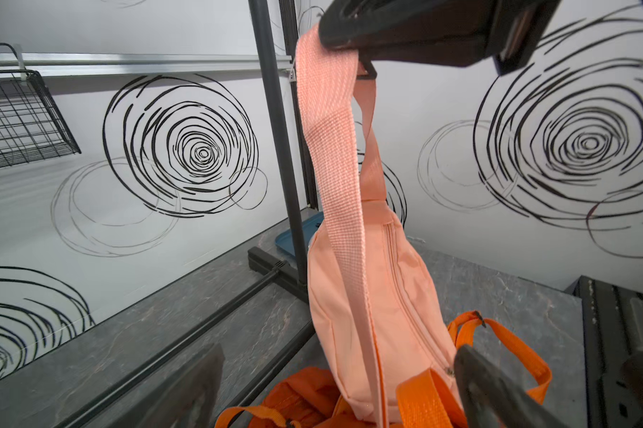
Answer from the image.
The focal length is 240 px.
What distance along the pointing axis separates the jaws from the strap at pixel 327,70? Approximately 0.071 m.
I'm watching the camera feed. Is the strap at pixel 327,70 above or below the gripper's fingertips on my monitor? Above.
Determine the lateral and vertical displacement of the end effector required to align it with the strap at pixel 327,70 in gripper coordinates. 0.005 m left; 0.095 m up.
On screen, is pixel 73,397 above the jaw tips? No.
